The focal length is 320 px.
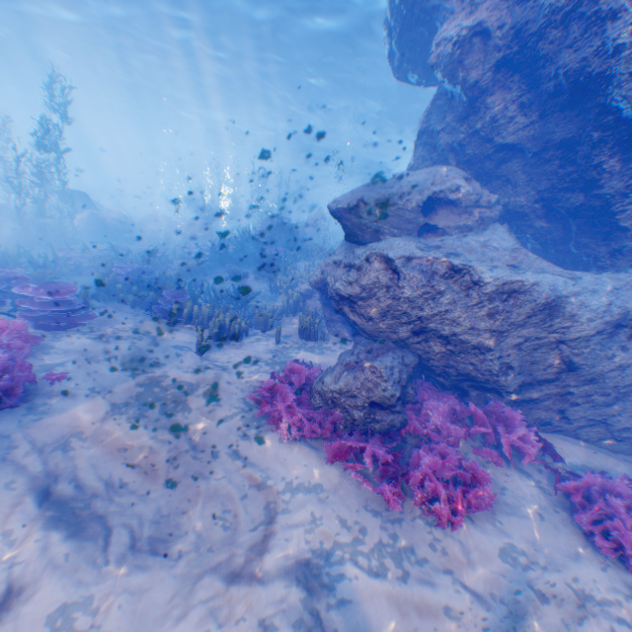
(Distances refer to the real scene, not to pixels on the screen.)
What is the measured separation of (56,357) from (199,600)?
5407mm

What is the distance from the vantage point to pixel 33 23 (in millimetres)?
21344

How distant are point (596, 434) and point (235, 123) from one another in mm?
42339

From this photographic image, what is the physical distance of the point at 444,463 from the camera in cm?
516

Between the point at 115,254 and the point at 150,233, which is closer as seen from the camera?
the point at 115,254

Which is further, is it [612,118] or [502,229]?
[502,229]

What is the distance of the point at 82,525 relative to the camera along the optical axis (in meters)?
3.88

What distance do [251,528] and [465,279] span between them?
5.27m

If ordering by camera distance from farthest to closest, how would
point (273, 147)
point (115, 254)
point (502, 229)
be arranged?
point (273, 147) > point (115, 254) > point (502, 229)

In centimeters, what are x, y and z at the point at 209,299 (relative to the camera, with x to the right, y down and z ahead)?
(-402, -62, 1197)

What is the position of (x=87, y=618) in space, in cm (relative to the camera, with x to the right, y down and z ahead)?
(-230, 304, 317)

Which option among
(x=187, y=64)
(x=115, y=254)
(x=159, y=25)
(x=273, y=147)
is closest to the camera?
(x=115, y=254)

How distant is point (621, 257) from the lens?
22.6 feet

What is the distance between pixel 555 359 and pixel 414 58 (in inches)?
353

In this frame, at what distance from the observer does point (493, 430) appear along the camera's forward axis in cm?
622

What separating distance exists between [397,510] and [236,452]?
8.75 feet

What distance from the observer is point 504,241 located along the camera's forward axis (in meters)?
7.34

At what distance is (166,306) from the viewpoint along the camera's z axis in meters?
9.62

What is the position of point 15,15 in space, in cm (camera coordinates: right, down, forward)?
(-1970, -1970, 2070)

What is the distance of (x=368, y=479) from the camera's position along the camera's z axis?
5176 mm

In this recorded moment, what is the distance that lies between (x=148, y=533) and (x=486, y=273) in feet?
21.3

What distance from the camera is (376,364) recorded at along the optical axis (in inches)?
225
